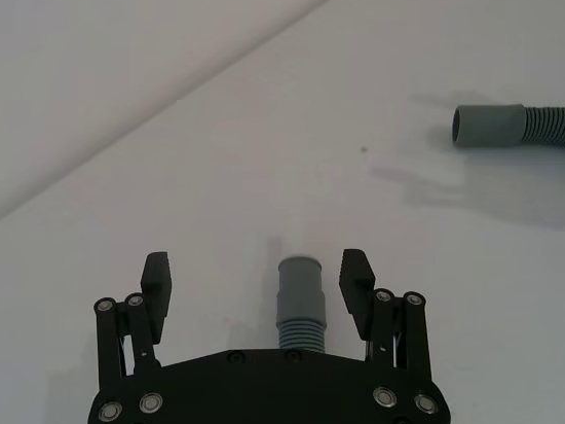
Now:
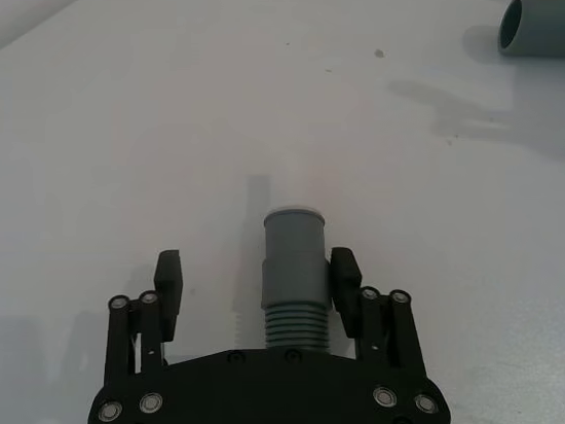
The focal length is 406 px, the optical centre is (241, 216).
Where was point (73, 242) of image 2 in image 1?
hidden
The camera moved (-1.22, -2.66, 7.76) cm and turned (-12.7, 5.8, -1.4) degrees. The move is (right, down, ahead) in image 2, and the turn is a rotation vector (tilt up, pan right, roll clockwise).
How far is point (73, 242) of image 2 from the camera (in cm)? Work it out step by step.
Match in image 1: hidden, so can't triangulate
Depth ≈ 19.1 cm
